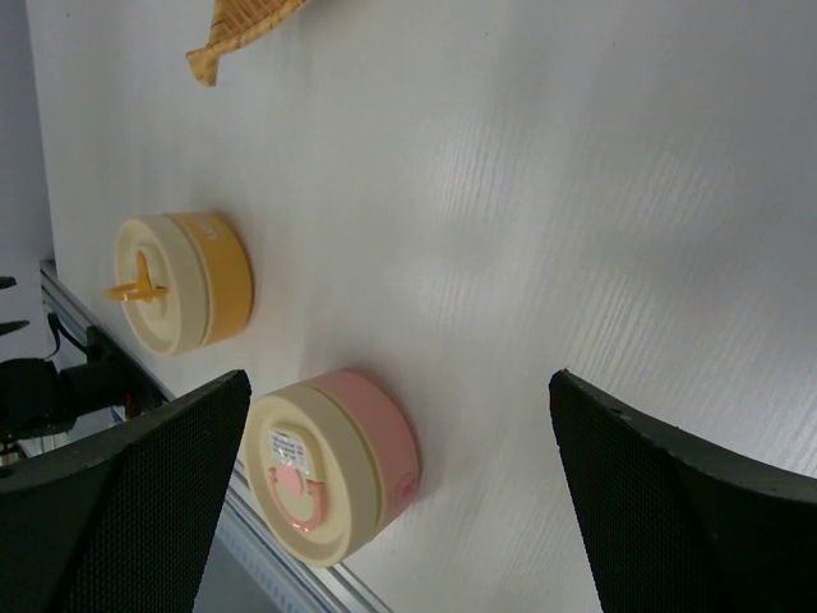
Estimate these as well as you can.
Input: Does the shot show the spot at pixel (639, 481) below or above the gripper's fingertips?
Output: below
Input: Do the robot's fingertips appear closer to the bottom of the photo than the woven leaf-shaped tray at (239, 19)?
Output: yes
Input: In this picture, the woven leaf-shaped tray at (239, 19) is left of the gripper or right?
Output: left
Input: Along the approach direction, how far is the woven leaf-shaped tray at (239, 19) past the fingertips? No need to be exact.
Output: 252 mm
